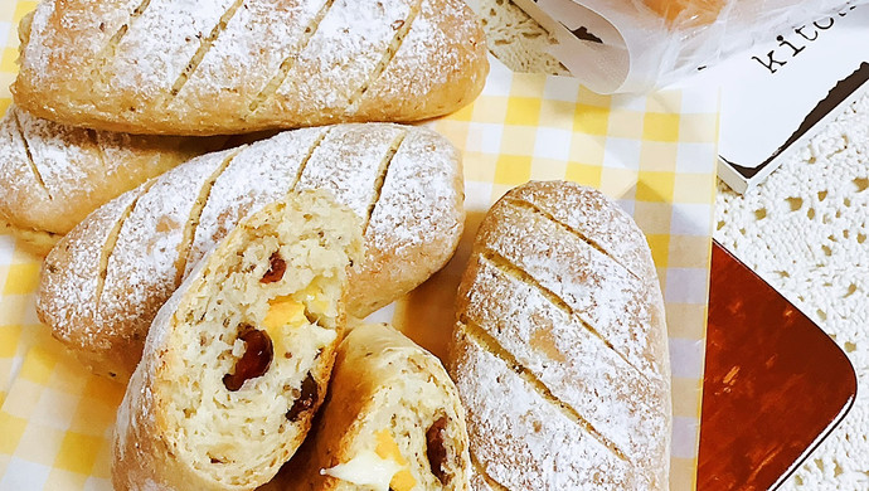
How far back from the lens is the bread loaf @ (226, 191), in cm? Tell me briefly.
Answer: About 50.7 cm.
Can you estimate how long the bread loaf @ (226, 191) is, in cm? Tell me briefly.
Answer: Estimated 16.5 cm.
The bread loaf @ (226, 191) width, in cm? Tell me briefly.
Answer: Roughly 7.6 cm.
